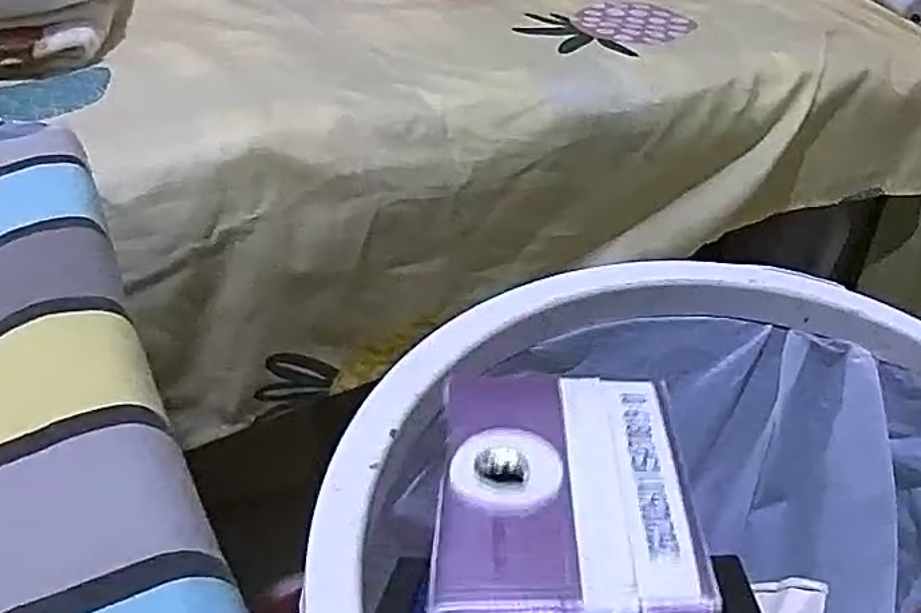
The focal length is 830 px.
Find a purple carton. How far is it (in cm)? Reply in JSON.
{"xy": [572, 589], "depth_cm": 9.5}
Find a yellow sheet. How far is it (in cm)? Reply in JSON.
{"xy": [328, 162], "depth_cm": 47.7}
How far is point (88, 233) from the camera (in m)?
0.248
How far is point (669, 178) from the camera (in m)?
0.667
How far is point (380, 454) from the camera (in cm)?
19.0
